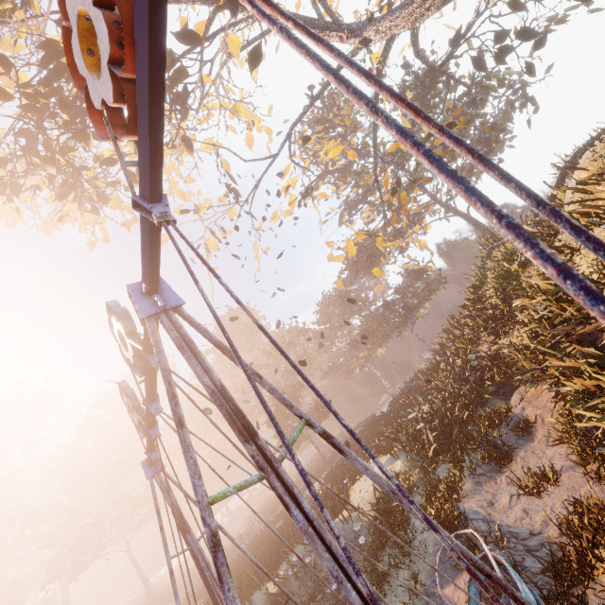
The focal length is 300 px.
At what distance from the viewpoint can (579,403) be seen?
695 centimetres

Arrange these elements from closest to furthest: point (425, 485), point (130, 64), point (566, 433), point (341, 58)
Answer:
point (341, 58) < point (130, 64) < point (566, 433) < point (425, 485)

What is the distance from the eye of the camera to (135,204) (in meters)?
2.23

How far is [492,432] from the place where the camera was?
9.84 meters

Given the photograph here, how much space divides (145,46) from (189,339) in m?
2.07

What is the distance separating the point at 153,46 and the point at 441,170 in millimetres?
1792

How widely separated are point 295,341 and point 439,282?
22840 mm

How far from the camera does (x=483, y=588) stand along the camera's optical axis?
1.22 meters

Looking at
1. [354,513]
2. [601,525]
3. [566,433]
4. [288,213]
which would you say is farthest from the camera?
[288,213]

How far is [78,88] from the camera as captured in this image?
2424 mm

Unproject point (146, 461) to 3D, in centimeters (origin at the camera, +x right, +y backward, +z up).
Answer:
(-363, -705, -371)

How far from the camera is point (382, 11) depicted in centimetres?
1590

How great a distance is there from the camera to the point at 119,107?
87.0 inches

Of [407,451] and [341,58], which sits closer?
[341,58]

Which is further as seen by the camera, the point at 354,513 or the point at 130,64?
the point at 354,513

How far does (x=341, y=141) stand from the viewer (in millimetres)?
36281

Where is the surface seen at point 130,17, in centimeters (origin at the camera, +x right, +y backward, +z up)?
(-94, -166, 156)

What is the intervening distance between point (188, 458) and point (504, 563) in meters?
4.68

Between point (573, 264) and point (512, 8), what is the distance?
12.1m

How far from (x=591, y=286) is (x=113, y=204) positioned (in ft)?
67.4

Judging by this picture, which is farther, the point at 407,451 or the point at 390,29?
the point at 407,451

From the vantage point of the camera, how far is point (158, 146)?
1944mm

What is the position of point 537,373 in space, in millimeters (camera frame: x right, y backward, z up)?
(6880, -8859, -2090)
